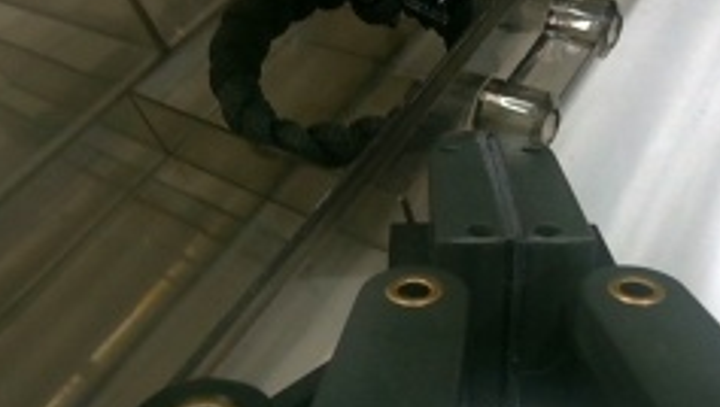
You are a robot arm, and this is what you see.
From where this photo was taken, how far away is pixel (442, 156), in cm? 9.9 centimetres
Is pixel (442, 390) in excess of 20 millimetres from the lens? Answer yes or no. yes
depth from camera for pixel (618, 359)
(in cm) 6.1 centimetres
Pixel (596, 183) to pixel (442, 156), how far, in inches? 2.9 inches
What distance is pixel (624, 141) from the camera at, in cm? 16.2 centimetres
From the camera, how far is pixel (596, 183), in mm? 157 millimetres
